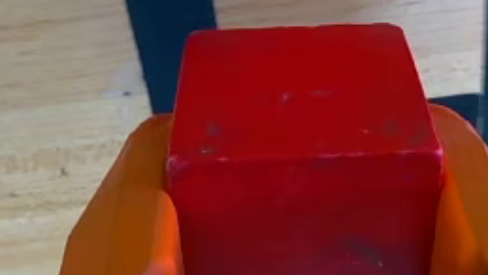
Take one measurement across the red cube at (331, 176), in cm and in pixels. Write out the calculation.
Physical span ≈ 4.0 cm
Opposite edges: (166, 182), (445, 172)
Span in the image = sqrt((445 - 166)^2 + (182 - 172)^2) = 279 px
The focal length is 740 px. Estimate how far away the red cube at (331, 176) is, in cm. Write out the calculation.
Depth = focal length * physical span / span in the image = 740 * 4.0 / 279 = 10.6 cm
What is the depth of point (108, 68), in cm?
17.8
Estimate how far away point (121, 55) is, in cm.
17.6
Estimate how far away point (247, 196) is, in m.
0.108
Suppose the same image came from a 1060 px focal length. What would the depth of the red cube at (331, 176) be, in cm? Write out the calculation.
Depth = focal length * physical span / span in the image = 1060 * 4.0 / 279 = 15.2 cm
